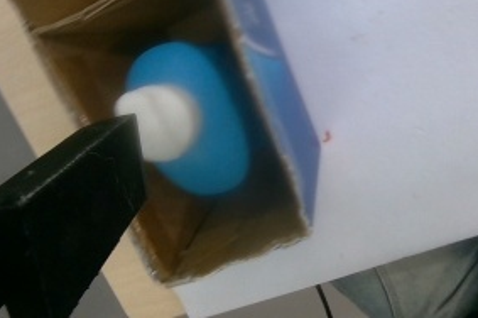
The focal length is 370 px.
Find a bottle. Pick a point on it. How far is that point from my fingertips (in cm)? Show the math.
Where the fingertips would meet: at (318, 139), depth: about 11.4 cm
Bottle: at (210, 137), depth: about 17.3 cm
Forward = object depth - fingertip depth = 17.3 - 11.4 = 5.9 cm
Right of the fingertips: about -4.6 cm
Down from the fingertips: about 0.3 cm
Straight-line distance = sqrt(forward^2 + right^2 + down^2) = sqrt(5.9^2 + (-4.6)^2 + 0.3^2) = 7.5 cm
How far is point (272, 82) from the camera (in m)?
0.215
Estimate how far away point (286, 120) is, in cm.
21.5
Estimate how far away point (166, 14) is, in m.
0.275
